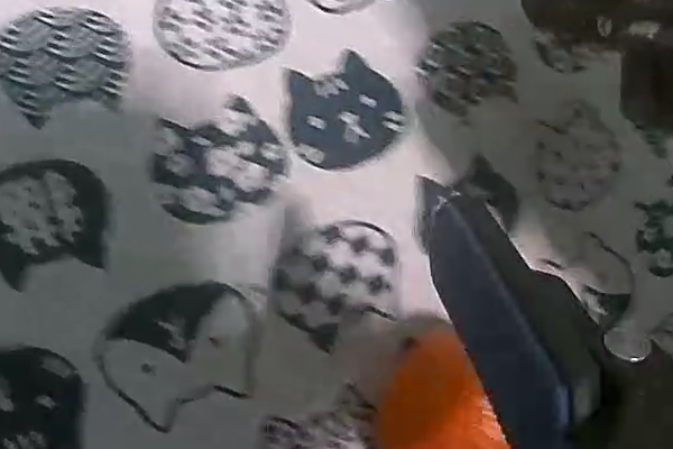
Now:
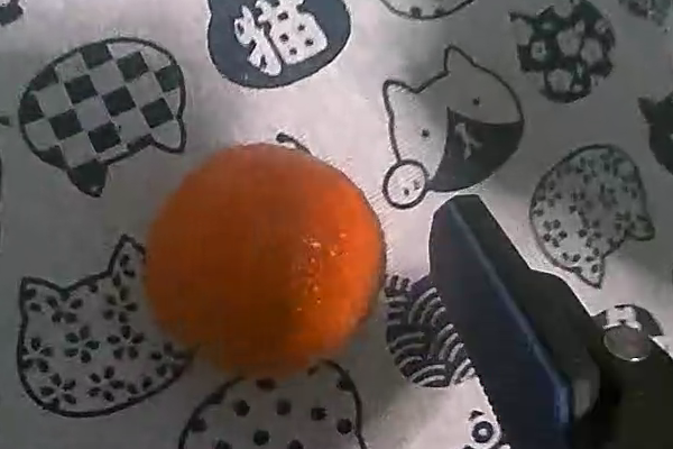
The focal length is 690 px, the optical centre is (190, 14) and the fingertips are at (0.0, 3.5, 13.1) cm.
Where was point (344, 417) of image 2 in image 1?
out of view
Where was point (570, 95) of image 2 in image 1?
[669, 271]
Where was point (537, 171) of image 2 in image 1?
[640, 332]
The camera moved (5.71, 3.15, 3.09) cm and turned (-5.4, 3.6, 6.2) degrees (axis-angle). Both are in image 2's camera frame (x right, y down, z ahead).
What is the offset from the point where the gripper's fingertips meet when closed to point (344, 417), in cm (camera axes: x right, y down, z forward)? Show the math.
Match in image 1: out of view, so can't triangulate
Estimated depth ≈ 13.4 cm
Right of the camera ≈ 3.5 cm
Down from the camera ≈ 9.1 cm
Offset = (right, down, depth) - fingertips = (3.5, 9.1, 13.4) - (0.0, 3.5, 13.1) = (3.5, 5.6, 0.3) cm
Would closing now pinch that exact spot? no
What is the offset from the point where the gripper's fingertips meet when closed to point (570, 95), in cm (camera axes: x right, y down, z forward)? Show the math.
Match in image 1: (669, 271)
Lens distortion: too large to triangulate
Estimated depth ≈ 17.8 cm
Right of the camera ≈ 11.1 cm
Down from the camera ≈ 2.4 cm
Offset = (right, down, depth) - fingertips = (11.1, 2.4, 17.8) - (0.0, 3.5, 13.1) = (11.1, -1.1, 4.7) cm
Would closing now pinch that exact spot? no
